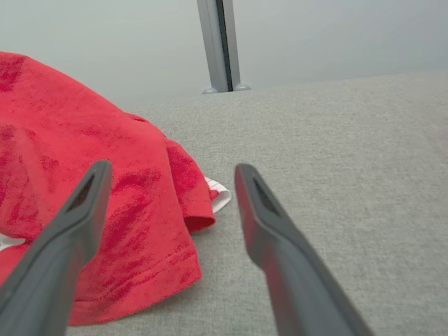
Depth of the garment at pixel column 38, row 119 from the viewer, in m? The garment at pixel column 38, row 119 appears at a camera distance of 0.192 metres.
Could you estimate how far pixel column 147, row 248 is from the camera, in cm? The distance between the lens and pixel column 147, row 248 is 17.4 centimetres.
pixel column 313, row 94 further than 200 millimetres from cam Yep.
